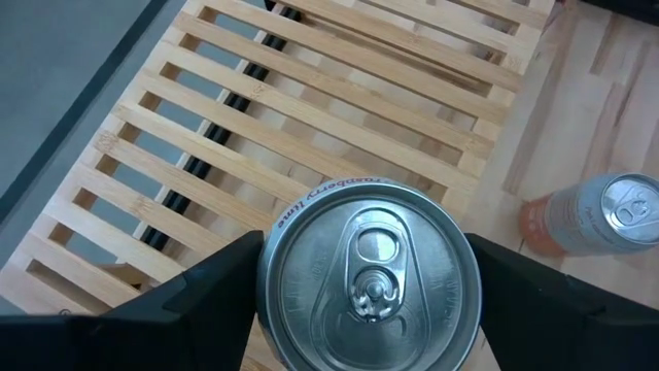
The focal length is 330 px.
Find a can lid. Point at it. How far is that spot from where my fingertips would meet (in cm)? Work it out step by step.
Where the fingertips would meet: pixel (363, 247), depth: about 11.0 cm
Can lid: pixel (630, 197), depth: about 24.9 cm
Ahead = object depth - fingertip depth = 24.9 - 11.0 = 13.9 cm
Right of the fingertips: about 21.5 cm
Down from the fingertips: about -1.2 cm
Total distance = sqrt(ahead^2 + right^2 + down^2) = sqrt(13.9^2 + 21.5^2 + (-1.2)^2) = 25.6 cm
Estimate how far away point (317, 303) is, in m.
0.09
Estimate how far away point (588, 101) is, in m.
0.39
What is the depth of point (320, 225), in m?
0.09
